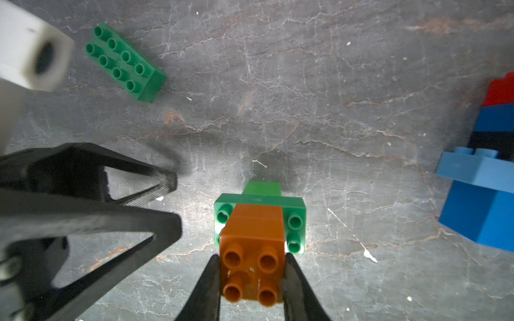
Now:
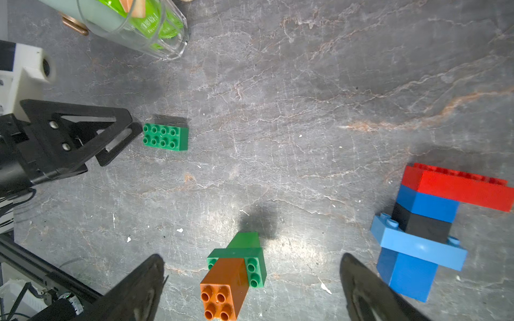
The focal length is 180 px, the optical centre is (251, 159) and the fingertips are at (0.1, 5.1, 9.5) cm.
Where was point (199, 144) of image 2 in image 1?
[190, 62]
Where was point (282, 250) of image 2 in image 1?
[314, 212]
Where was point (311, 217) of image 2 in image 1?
[356, 163]
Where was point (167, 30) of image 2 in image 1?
out of view
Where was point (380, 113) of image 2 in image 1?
[464, 6]
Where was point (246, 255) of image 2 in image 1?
[283, 204]
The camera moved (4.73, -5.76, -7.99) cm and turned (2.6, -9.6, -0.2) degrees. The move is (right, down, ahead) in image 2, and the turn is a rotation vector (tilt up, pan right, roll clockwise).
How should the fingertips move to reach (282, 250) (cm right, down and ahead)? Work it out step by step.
Match in image 1: (314, 212)
Lens distortion: small
Corrected for the turn = (314, 212) rotated by (-2.6, 9.6, 0.2) degrees = (351, 226)
Disparity in x = 351 − 282 = 69 px
Pixels from centre = 351 − 251 = 100 px
Depth = (focal length × move right − pixels from centre × move ahead) ÷ disparity = (180 × 4.73 − 100 × (-7.99)) ÷ 69 = (851.4 − (-799)) ÷ 69 = 1650.4 ÷ 69 = 23.9 cm
Right of the camera ≈ 4.1 cm
Down from the camera ≈ 11.3 cm
From the fingertips = (right, down, depth) − fingertips = (4.1, 11.3, 23.9) − (0.1, 5.1, 9.5) = (4.0, 6.2, 14.4) cm
Between the fingers? no
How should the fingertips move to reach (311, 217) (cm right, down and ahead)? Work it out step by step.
Match in image 1: (356, 163)
Lens distortion: small
Corrected for the turn = (356, 163) rotated by (-2.6, 9.6, 0.2) degrees = (402, 173)
Disparity in x = 402 − 311 = 91 px
Pixels from centre = 402 − 251 = 151 px
Depth = (focal length × move right − pixels from centre × move ahead) ÷ disparity = (180 × 4.73 − 151 × (-7.99)) ÷ 91 = (851.4 − (-1206.49)) ÷ 91 = 2057.89 ÷ 91 = 22.6 cm
Right of the camera ≈ 7.5 cm
Down from the camera ≈ 6.8 cm
From the fingertips = (right, down, depth) − fingertips = (7.5, 6.8, 22.6) − (0.1, 5.1, 9.5) = (7.4, 1.7, 13.1) cm
Between the fingers? no
